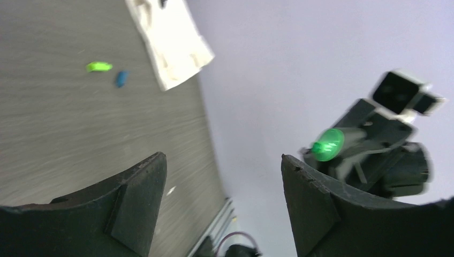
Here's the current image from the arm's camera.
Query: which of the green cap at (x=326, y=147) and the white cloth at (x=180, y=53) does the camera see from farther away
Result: The white cloth.
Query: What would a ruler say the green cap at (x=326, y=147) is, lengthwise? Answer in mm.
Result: 29 millimetres.
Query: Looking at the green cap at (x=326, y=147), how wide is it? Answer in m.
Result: 0.018 metres.
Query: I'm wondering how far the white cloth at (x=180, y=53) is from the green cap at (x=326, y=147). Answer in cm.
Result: 53.9 centimetres.
